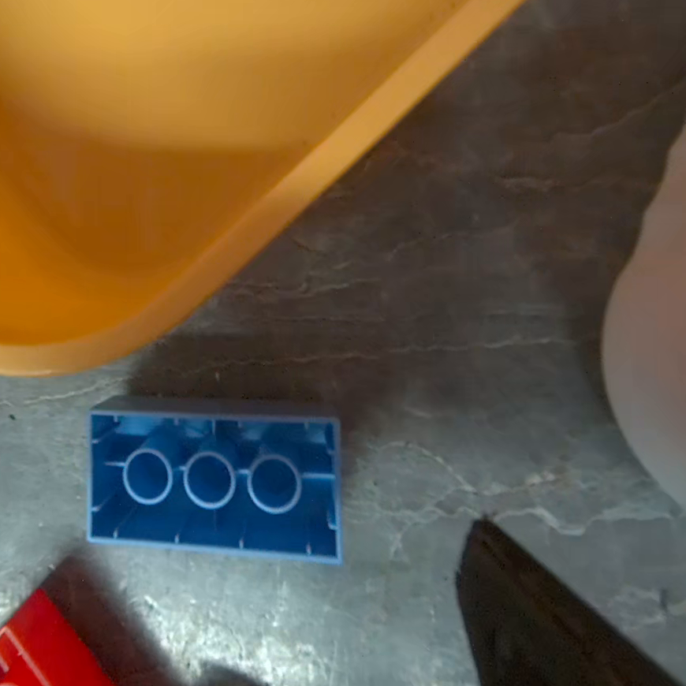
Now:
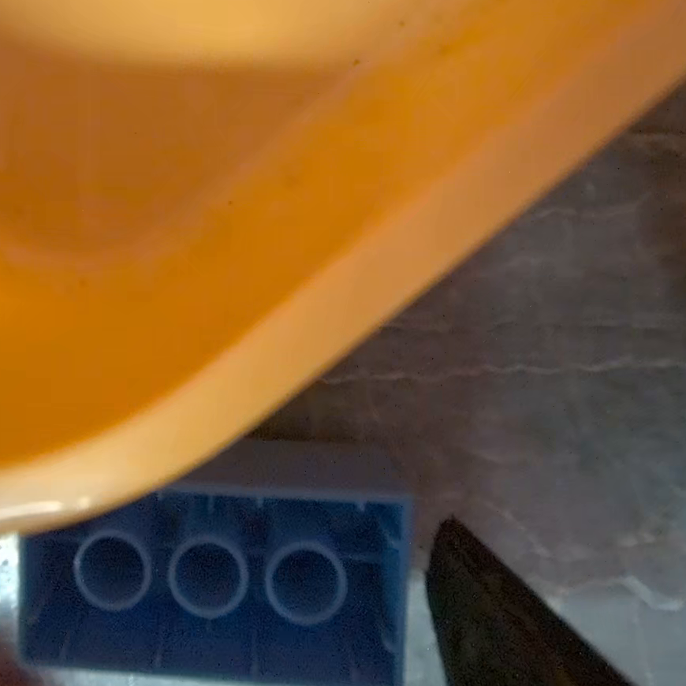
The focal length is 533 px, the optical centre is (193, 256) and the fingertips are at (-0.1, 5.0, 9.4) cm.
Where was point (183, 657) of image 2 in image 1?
[194, 538]
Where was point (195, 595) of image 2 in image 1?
[201, 493]
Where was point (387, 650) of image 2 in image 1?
[331, 530]
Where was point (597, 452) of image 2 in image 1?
[502, 410]
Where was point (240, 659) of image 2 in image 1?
[232, 540]
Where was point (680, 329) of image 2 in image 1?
[554, 315]
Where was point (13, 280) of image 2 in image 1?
[87, 291]
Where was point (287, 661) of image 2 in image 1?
[264, 541]
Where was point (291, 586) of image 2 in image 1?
[264, 486]
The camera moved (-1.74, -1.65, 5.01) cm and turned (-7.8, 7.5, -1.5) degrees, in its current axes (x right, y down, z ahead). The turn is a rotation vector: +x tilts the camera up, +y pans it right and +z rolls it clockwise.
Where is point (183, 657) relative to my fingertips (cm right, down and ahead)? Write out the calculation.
In image 1: (194, 538)
Lens distortion: small
Without the rotation = (194, 538) rotated by (7.8, -7.5, 1.5) degrees = (120, 452)
Parallax in y = 452 − 657 = -205 px
Pixels from centre = 452 − 256 = 196 px
Depth = (focal length × move down − pixels from centre × move ahead) ÷ parallax = (533 × (-1.65) − 196 × 5.01) ÷ (-205) = (-879.45 − 981.96) ÷ (-205) = -1861.41 ÷ (-205) = 9.1 cm
Right of the camera ≈ -0.2 cm
Down from the camera ≈ 6.4 cm
Offset = (right, down, depth) − fingertips = (-0.2, 6.4, 9.1) − (-0.1, 5.0, 9.4) = (-0.1, 1.4, -0.3) cm
Would the fingertips close on that exact spot? maybe
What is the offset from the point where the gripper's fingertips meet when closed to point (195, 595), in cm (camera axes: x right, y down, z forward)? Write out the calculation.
In image 1: (201, 493)
Lens distortion: small
Without the rotation = (201, 493) rotated by (7.8, -7.5, 1.5) degrees = (127, 411)
Parallax in y = 411 − 595 = -184 px
Pixels from centre = 411 − 256 = 155 px
Depth = (focal length × move down − pixels from centre × move ahead) ÷ parallax = (533 × (-1.65) − 155 × 5.01) ÷ (-184) = (-879.45 − 776.55) ÷ (-184) = -1656 ÷ (-184) = 9.0 cm
Right of the camera ≈ 0.0 cm
Down from the camera ≈ 5.4 cm
Offset = (right, down, depth) − fingertips = (0.0, 5.4, 9.0) − (-0.1, 5.0, 9.4) = (0.1, 0.4, -0.4) cm
Would the fingertips close on that exact spot? yes
